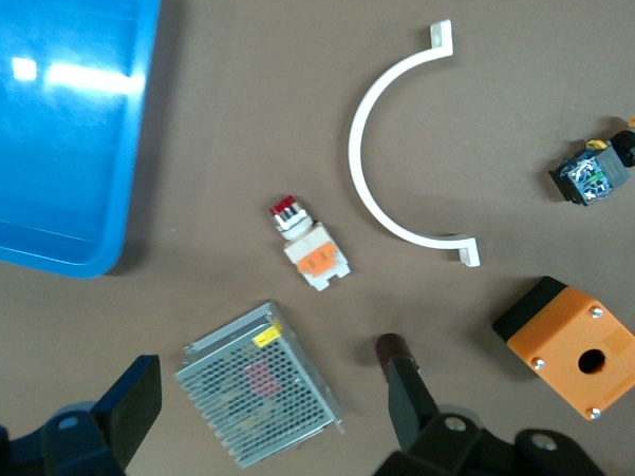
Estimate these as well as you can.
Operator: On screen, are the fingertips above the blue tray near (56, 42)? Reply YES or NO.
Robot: NO
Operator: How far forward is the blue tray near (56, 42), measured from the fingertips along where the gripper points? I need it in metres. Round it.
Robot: ~0.19 metres
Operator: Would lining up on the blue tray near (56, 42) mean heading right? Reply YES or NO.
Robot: NO
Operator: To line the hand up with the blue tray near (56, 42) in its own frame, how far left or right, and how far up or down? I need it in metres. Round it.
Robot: 0.19 metres to the left, 0.20 metres up
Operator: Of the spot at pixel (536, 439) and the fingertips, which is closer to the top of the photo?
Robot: the fingertips
